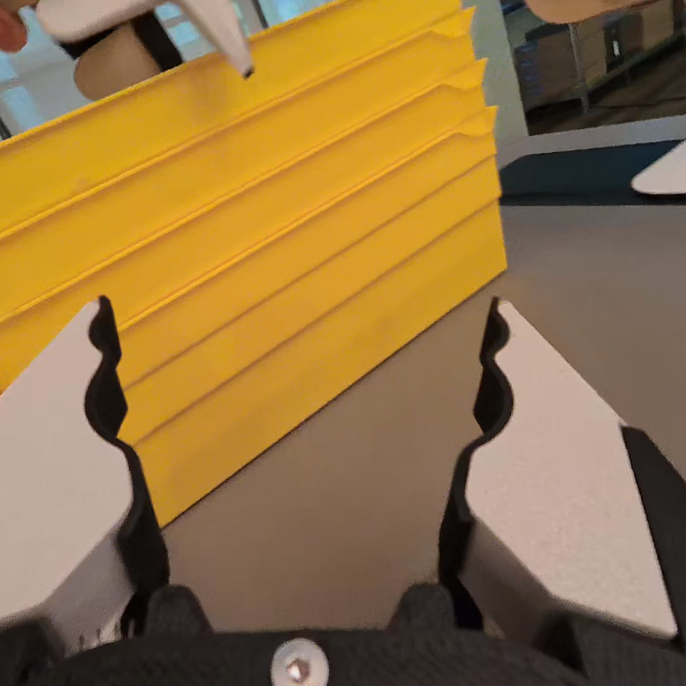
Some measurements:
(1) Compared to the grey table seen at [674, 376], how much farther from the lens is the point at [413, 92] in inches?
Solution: ~1.7 inches
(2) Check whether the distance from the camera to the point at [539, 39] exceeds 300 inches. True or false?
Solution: false
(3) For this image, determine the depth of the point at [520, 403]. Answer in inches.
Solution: ~3.6 inches
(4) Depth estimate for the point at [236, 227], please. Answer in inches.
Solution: ~8.6 inches
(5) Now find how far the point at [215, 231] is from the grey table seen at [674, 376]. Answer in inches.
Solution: ~7.8 inches
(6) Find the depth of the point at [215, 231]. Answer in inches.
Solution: ~8.4 inches
